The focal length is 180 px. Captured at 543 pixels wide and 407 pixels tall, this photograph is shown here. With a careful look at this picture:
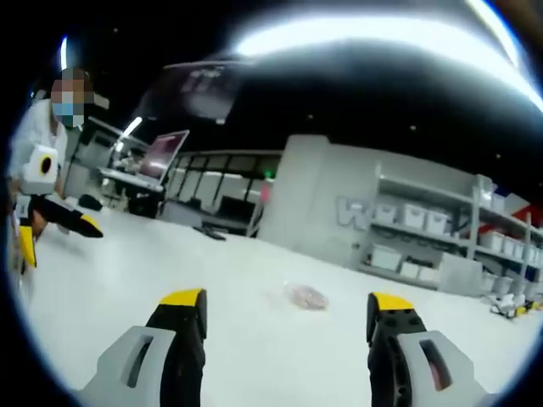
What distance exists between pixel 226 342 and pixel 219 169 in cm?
496.6

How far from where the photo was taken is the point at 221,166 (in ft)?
15.136

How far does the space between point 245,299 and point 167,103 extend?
34.19 inches

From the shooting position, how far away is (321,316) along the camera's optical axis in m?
0.282

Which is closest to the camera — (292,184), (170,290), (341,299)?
(170,290)

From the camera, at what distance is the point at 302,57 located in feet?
6.196

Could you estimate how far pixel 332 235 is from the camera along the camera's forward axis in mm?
2718

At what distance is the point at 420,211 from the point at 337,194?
1376 mm

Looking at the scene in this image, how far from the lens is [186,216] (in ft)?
7.893

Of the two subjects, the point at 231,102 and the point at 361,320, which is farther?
the point at 231,102

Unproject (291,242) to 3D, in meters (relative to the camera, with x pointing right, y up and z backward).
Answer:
(0.141, -0.544, -3.020)

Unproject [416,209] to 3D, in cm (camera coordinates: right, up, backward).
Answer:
(170.4, 0.4, -184.4)

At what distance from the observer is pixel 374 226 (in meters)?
2.359

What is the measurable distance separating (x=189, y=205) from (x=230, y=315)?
281.2cm

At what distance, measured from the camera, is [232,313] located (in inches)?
8.55

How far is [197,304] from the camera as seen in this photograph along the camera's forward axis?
0.083m

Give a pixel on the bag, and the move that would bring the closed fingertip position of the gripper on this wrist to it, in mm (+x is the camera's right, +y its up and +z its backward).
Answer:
(306, 296), offset (40, -132, -228)

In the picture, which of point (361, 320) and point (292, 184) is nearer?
point (361, 320)
